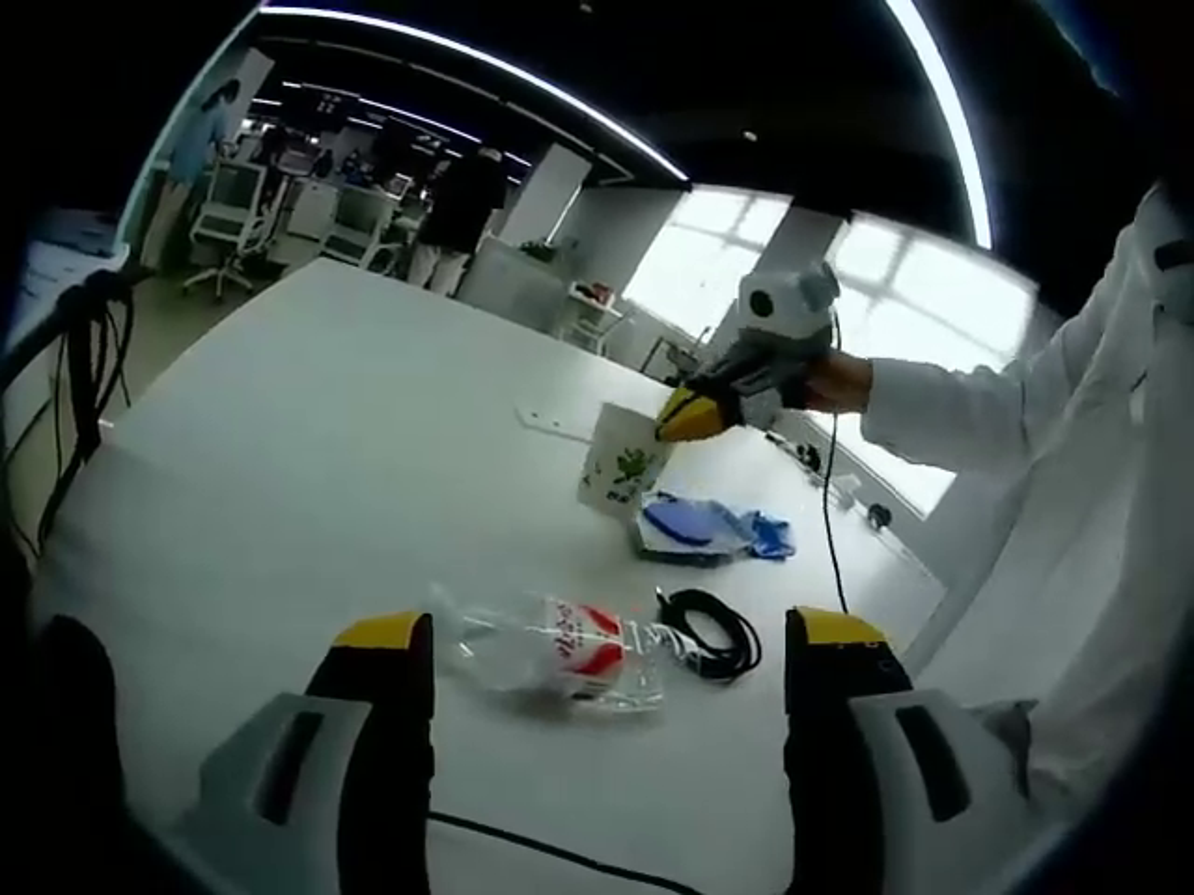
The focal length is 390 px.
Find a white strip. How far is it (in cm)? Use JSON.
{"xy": [603, 120], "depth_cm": 314.3}
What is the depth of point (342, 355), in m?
0.406
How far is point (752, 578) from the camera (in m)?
0.467
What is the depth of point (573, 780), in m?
0.156
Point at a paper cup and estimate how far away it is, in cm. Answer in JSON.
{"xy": [624, 465], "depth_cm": 29.8}
